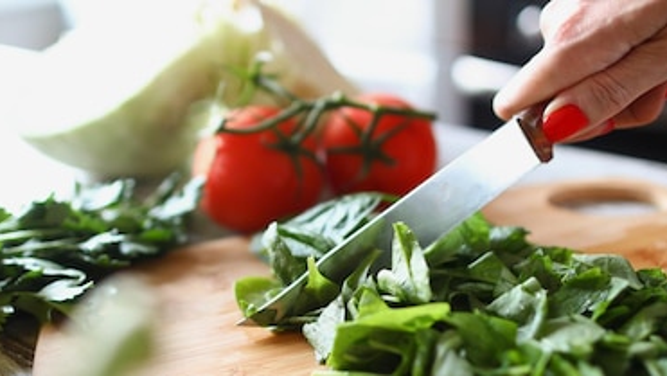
1. Depth estimate for the tomato on the vine at (257, 170), please.
(a) 860 millimetres (b) 560 millimetres (c) 364 millimetres
(a) 860 millimetres
2. Estimate the distance that separates the kitchen knife at (430, 204) and the tomato on the vine at (257, 170).
(a) 149 millimetres (b) 89 millimetres
(a) 149 millimetres
3. Let me know the depth of the kitchen knife at (430, 204).
(a) 398 millimetres (b) 740 millimetres
(b) 740 millimetres
4. Is point (355, 139) less than 600 millimetres from the camera?
(a) Yes (b) No
(b) No
5. Depth estimate for point (135, 108), please.
(a) 1694 millimetres (b) 919 millimetres
(b) 919 millimetres
6. the camera and point (293, 177) less than 2100 millimetres apart?
(a) Yes (b) No
(a) Yes
7. I'm wondering how far point (222, 49) is from point (135, 108).
(a) 67 millimetres (b) 208 millimetres (c) 118 millimetres
(a) 67 millimetres
8. Camera distance of point (222, 49)?
(a) 468 millimetres (b) 945 millimetres
(b) 945 millimetres
